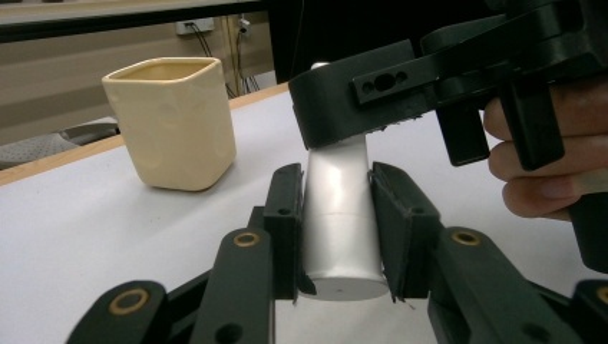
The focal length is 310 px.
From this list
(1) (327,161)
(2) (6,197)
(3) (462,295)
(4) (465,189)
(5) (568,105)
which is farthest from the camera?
(2) (6,197)

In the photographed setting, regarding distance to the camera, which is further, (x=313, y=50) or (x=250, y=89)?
(x=250, y=89)

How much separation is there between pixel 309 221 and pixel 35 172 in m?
0.436

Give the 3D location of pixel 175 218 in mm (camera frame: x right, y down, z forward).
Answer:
(-112, 40, 271)

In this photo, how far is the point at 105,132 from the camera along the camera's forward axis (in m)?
1.800

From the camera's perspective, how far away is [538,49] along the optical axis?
82 millimetres

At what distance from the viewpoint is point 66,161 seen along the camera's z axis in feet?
1.303

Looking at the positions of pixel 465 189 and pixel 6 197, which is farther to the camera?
pixel 6 197

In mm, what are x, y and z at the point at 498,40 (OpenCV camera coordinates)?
(55, -37, 88)

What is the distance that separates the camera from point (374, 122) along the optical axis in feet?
0.333

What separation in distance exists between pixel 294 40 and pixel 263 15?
0.956 ft

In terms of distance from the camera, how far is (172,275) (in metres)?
0.219

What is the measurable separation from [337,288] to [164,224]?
8.99 inches

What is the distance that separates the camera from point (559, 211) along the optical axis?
0.161 metres

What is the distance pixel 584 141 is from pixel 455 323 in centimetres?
12.2

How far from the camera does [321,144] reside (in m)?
0.109

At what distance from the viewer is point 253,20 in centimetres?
154.4
